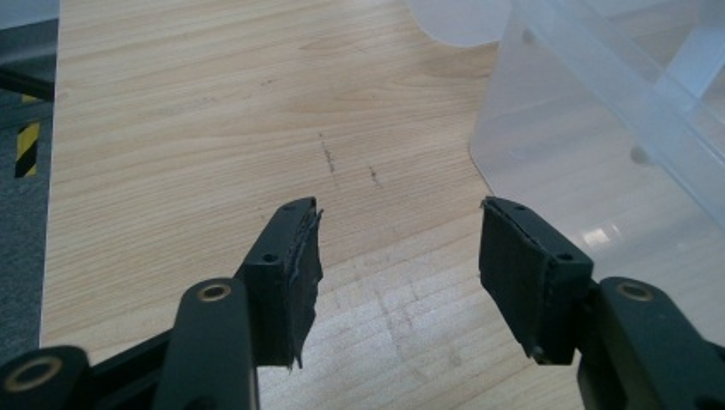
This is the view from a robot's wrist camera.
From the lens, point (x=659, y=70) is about 10 centimetres away.
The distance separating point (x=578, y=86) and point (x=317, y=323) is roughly 14 centimetres.
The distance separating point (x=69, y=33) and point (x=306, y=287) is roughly 31 centimetres.
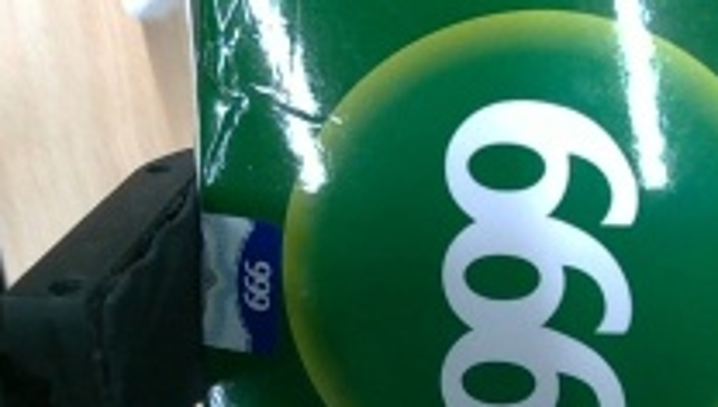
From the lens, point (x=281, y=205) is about 8 centimetres away.
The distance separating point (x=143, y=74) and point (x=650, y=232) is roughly 26 centimetres.
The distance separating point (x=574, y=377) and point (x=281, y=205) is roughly 4 centimetres.
